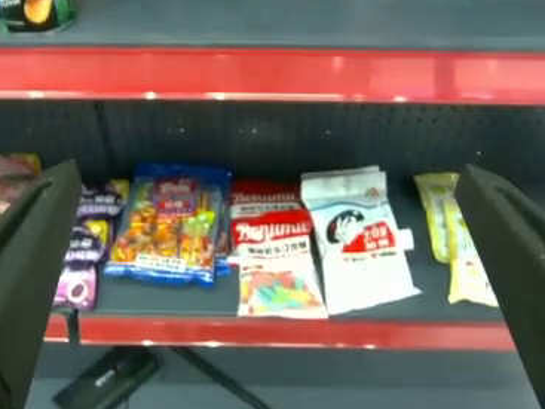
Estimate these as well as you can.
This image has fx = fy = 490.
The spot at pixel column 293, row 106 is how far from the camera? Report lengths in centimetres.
approx. 77.5 cm
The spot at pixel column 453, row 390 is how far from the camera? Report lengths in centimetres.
approx. 103.8 cm
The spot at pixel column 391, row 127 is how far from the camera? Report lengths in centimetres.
approx. 81.2 cm
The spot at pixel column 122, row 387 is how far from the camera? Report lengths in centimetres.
approx. 95.4 cm
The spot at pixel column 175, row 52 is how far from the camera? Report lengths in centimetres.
approx. 37.9 cm
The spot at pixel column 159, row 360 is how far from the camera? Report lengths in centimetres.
approx. 102.2 cm
